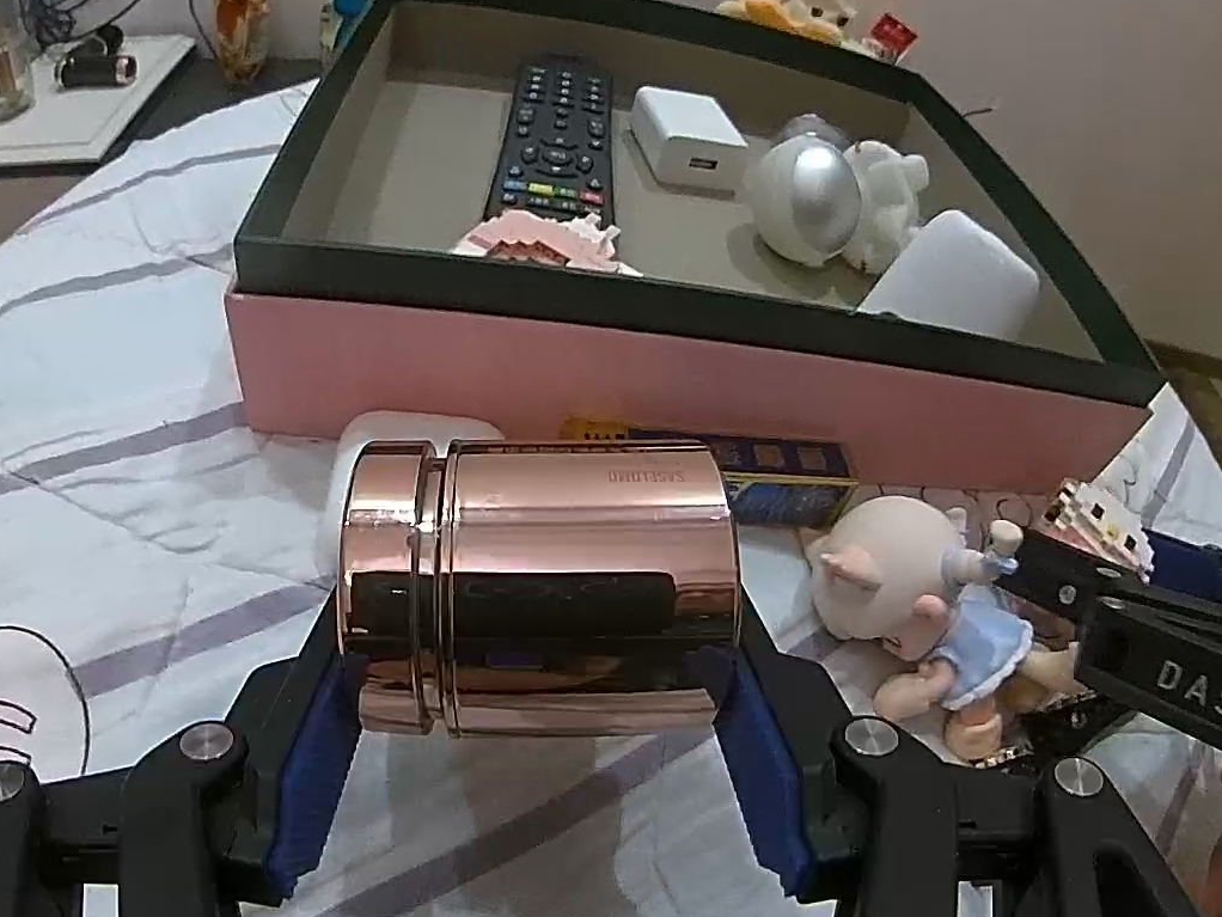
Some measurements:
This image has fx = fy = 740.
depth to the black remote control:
26.1 centimetres.
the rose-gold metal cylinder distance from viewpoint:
9.5 centimetres.
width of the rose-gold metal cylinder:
5.5 centimetres.
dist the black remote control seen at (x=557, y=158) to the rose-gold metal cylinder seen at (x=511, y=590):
20.2 centimetres.
